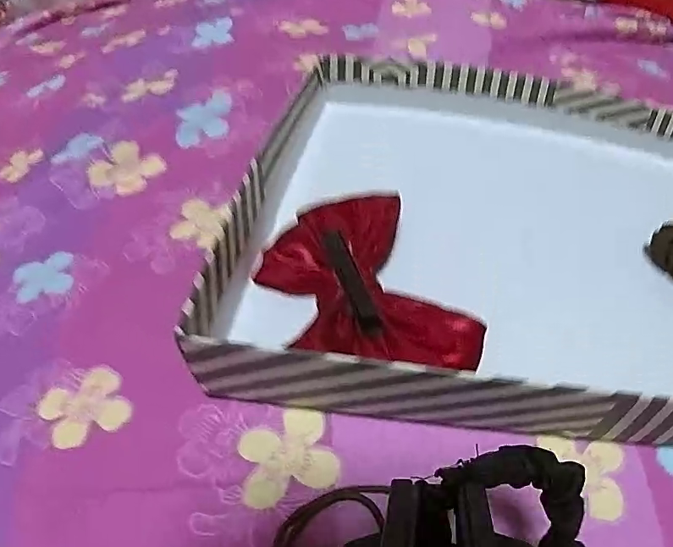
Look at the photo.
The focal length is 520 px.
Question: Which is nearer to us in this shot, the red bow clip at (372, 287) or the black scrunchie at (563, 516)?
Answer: The black scrunchie

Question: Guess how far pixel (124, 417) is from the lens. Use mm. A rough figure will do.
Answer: 190 millimetres

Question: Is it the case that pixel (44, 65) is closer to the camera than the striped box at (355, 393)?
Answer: No

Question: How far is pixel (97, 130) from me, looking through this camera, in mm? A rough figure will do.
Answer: 350 millimetres

